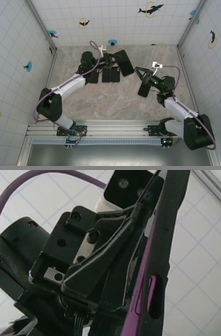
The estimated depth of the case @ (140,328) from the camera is 109mm.
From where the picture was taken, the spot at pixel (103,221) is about 235mm away.
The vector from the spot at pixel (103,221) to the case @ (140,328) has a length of 136mm.
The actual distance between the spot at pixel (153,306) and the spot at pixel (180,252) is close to 761mm.
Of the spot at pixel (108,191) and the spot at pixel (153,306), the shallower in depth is the spot at pixel (153,306).
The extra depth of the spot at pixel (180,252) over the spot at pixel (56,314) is 524mm.
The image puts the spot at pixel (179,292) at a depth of 842mm.
